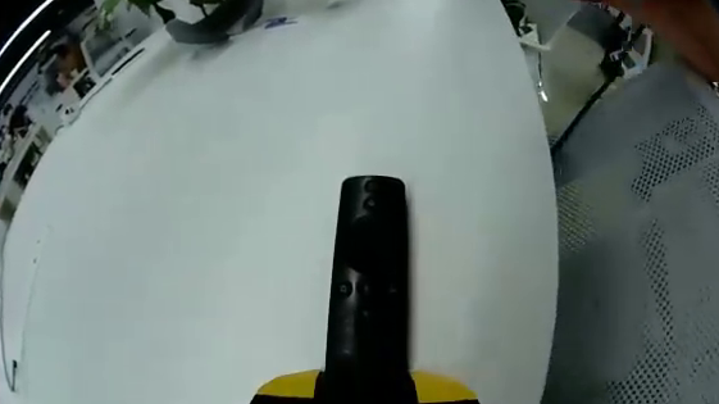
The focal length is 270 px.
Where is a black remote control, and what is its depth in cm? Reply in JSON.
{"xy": [364, 378], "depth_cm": 10.2}
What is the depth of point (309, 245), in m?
0.158
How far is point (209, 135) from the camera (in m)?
0.206
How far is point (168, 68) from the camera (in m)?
0.298
